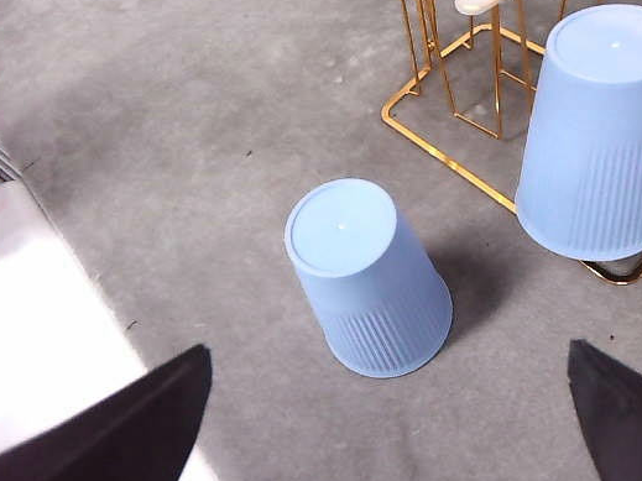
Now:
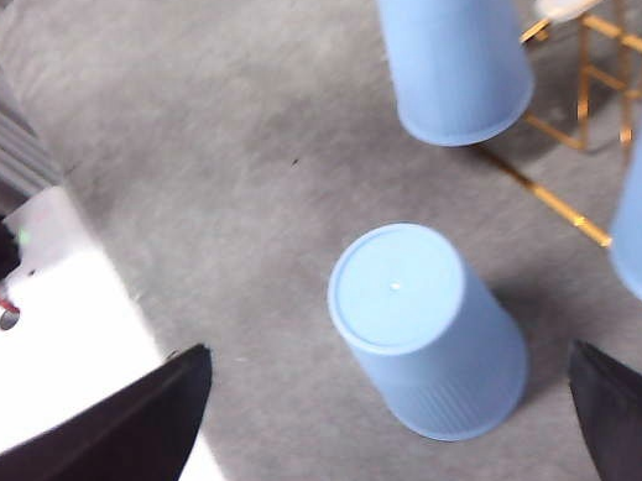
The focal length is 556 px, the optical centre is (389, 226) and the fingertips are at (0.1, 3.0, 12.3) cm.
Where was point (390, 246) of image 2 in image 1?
[337, 196]
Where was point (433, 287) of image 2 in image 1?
[372, 224]
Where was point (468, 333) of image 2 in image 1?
[401, 267]
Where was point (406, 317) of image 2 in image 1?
[350, 248]
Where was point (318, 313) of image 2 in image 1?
[271, 282]
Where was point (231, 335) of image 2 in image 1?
[190, 305]
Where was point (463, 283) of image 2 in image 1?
[396, 220]
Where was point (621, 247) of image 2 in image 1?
[522, 204]
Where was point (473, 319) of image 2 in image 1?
[405, 256]
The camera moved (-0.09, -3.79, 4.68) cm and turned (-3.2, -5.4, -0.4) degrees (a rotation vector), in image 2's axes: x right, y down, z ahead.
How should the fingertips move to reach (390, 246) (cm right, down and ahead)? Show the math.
Same point in image 1: (337, 196)
Lens distortion: small
Corrected for the turn = (337, 196) rotated by (3.2, 5.4, 0.4) degrees = (390, 165)
Parallax in y = 165 - 246 = -81 px
Pixels from centre = 165 - 226 = -61 px
Depth = (focal length · move down - pixels from centre · move ahead) / parallax = (556 · (-3.79) - (-61) · 4.68) / (-81) = (-2107.24 - (-285.48)) / (-81) = -1821.76 / (-81) = 22.5 cm
Right of the camera = (x - centre x) · depth / focal length = (390 - 389) · 22.5 / 556 = 0.0 cm
Down from the camera = (y - centre y) · depth / focal length = (246 - 226) · 22.5 / 556 = 0.8 cm
From the fingertips = (right, down, depth) - fingertips = (0.0, 0.8, 22.5) - (0.1, 3.0, 12.3) = (-0.1, -2.2, 10.2) cm
Between the fingers? no
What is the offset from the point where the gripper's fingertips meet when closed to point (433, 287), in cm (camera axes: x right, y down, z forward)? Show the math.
Same point in image 1: (372, 224)
Lens distortion: small
Corrected for the turn = (372, 224) rotated by (3.2, 5.4, 0.4) degrees = (425, 193)
Parallax in y = 193 - 287 = -94 px
Pixels from centre = 193 - 226 = -33 px
Depth = (focal length · move down - pixels from centre · move ahead) / parallax = (556 · (-3.79) - (-33) · 4.68) / (-94) = (-2107.24 - (-154.44)) / (-94) = -1952.8 / (-94) = 20.8 cm
Right of the camera = (x - centre x) · depth / focal length = (433 - 389) · 20.8 / 556 = 1.6 cm
Down from the camera = (y - centre y) · depth / focal length = (287 - 226) · 20.8 / 556 = 2.3 cm
From the fingertips = (right, down, depth) - fingertips = (1.6, 2.3, 20.8) - (0.1, 3.0, 12.3) = (1.5, -0.7, 8.5) cm
Between the fingers? no
